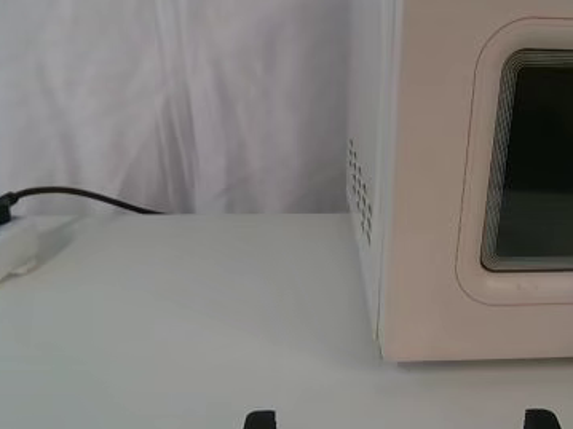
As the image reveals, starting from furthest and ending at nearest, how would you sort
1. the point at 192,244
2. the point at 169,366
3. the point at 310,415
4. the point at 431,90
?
the point at 192,244 > the point at 169,366 > the point at 310,415 > the point at 431,90

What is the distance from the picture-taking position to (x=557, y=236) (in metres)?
0.348

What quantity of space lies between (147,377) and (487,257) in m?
0.214

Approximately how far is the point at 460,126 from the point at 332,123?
0.355 m

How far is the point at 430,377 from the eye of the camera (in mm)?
380

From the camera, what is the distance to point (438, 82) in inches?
12.07

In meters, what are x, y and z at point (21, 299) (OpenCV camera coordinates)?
(-0.192, 0.062, 0.489)

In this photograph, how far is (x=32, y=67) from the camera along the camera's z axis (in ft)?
2.148

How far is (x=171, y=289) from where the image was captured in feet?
1.627

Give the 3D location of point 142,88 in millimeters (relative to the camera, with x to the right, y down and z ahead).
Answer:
(-143, -127, 659)

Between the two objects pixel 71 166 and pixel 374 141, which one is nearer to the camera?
pixel 374 141

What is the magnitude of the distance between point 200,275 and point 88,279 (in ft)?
0.278

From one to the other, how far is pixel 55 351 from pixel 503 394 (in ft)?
0.921

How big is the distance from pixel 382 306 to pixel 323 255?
18.5 centimetres

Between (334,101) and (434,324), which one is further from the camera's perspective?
(334,101)

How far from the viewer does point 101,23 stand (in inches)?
25.11

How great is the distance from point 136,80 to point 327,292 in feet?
1.037

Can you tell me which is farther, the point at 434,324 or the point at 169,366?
the point at 169,366

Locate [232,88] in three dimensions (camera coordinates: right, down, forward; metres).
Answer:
(-0.054, -0.129, 0.656)

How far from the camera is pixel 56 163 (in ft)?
2.263

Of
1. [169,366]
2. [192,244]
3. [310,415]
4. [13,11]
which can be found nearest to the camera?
[310,415]

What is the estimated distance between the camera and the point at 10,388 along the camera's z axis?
38.7 cm

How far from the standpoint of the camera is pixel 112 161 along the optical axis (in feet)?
2.258
